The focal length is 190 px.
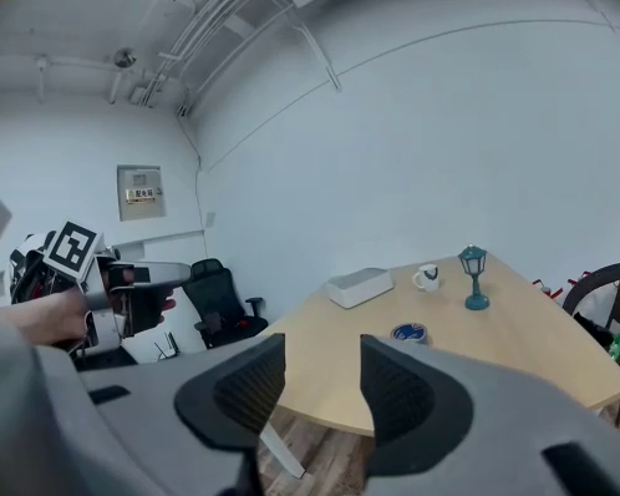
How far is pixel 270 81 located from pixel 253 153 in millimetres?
700

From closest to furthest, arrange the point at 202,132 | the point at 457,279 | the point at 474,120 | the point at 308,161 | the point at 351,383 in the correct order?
1. the point at 351,383
2. the point at 457,279
3. the point at 474,120
4. the point at 308,161
5. the point at 202,132

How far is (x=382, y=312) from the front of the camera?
2.086 feet

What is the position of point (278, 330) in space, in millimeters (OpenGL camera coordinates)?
(-133, -343, -740)

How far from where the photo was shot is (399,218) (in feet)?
3.485

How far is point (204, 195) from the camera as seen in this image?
2077 mm

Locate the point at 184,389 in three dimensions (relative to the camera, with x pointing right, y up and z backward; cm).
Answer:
(-4.4, -4.9, -5.0)

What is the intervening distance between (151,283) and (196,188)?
2.317 m

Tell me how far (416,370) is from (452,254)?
117.3cm

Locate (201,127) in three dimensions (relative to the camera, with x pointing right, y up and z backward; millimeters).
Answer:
(-1422, 1541, -2005)

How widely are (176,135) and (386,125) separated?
240.8 centimetres

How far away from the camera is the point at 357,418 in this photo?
0.263m

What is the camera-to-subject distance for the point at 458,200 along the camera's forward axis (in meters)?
0.866

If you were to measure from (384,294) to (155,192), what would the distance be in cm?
230.6

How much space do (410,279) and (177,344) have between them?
2.139 metres

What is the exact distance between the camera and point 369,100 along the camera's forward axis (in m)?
1.007

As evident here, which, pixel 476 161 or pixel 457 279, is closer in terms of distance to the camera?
pixel 457 279

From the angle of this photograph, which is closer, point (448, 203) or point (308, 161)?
point (448, 203)

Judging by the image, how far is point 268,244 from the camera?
5.440 feet

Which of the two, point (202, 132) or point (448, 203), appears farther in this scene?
point (202, 132)

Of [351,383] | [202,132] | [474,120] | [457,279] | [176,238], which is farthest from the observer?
[202,132]

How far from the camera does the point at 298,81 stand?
1230 mm

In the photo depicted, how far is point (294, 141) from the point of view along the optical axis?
134.6cm
